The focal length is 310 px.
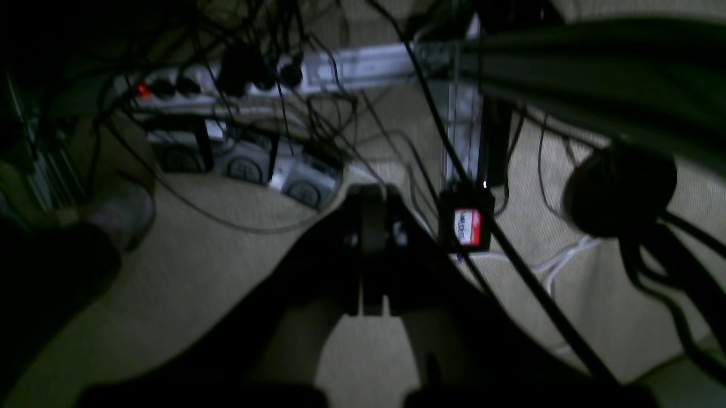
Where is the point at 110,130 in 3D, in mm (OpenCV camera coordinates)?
(-509, -151, 600)

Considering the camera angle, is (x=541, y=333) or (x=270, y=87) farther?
(x=541, y=333)

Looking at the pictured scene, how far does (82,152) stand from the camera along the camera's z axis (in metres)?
0.63

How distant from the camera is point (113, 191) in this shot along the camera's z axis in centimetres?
62.5

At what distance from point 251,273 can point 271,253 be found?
0.275ft

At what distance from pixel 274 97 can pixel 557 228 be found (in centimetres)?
67.2

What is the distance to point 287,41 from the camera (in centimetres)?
51.7

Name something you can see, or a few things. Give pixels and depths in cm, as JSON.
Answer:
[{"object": "power strip", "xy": [188, 90], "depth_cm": 53.0}]

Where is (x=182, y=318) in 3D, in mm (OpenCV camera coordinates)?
(-504, 302, 830)

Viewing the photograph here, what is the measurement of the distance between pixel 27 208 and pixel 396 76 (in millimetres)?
805

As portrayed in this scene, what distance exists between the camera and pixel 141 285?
2.580ft

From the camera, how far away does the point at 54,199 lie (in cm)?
62.4

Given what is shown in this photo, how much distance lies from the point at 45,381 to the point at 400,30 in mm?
1565

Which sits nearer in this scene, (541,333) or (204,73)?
(204,73)

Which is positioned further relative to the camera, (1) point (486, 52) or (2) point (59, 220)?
(2) point (59, 220)

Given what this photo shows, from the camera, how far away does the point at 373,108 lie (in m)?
0.58

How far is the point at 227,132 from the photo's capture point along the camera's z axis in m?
0.58

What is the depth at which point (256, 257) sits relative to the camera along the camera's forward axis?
0.71 meters
